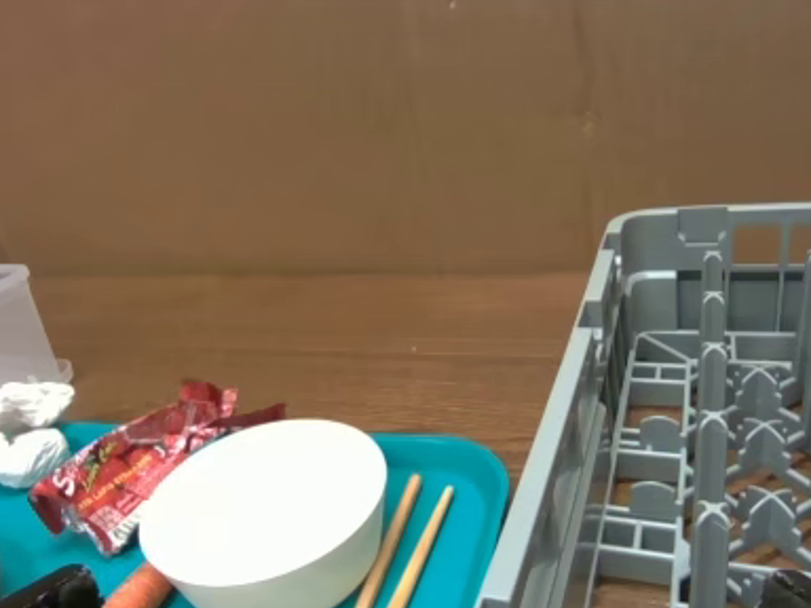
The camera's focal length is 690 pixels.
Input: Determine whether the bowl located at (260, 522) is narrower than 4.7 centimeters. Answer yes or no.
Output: No
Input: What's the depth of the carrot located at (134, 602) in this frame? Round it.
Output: About 32 centimeters from the camera.
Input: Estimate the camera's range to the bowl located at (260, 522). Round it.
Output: Somewhere near 33 centimeters.
